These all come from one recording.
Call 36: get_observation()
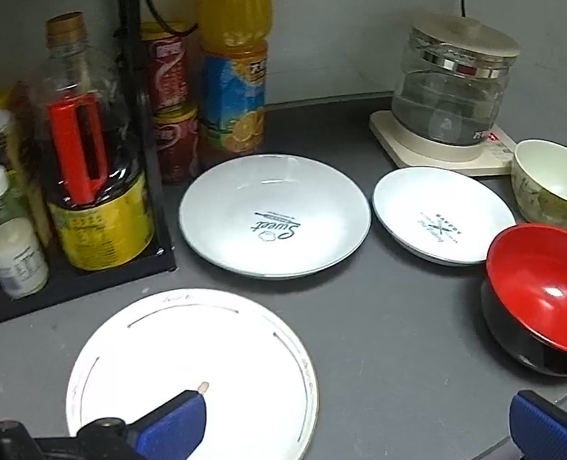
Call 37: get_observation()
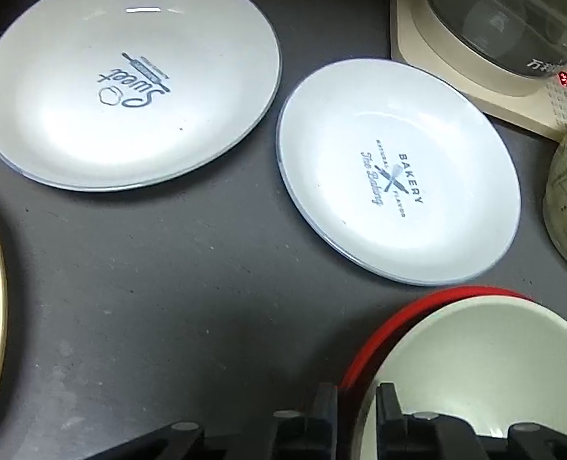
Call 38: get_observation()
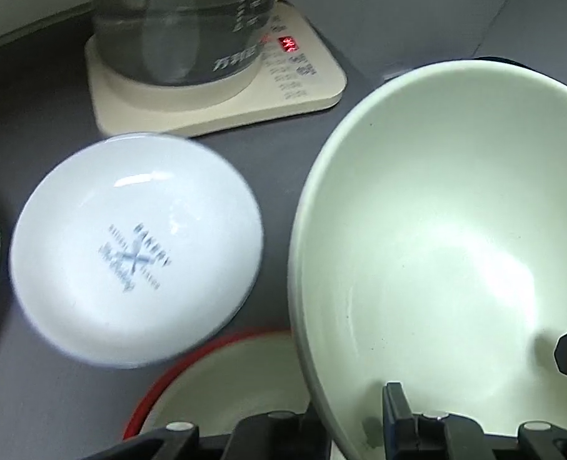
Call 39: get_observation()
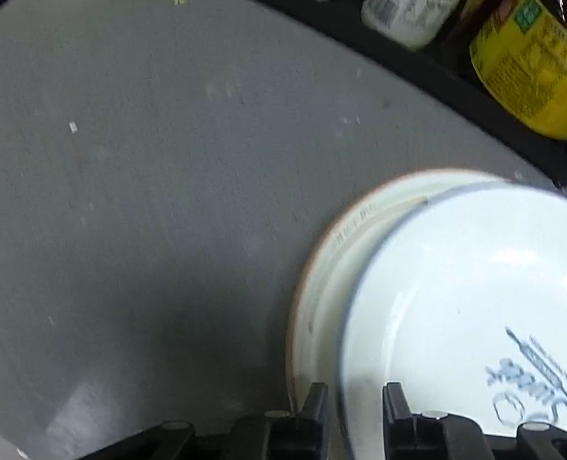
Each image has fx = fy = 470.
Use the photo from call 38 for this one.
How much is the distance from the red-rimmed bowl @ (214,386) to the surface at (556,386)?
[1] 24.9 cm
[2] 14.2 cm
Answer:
[2] 14.2 cm
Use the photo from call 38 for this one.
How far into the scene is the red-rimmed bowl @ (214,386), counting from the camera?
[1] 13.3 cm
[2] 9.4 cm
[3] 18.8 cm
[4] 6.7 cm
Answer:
[3] 18.8 cm
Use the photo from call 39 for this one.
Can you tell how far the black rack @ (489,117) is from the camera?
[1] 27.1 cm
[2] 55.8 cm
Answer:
[1] 27.1 cm
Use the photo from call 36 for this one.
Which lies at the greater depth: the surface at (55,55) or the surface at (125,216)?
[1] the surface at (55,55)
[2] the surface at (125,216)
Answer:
[2] the surface at (125,216)
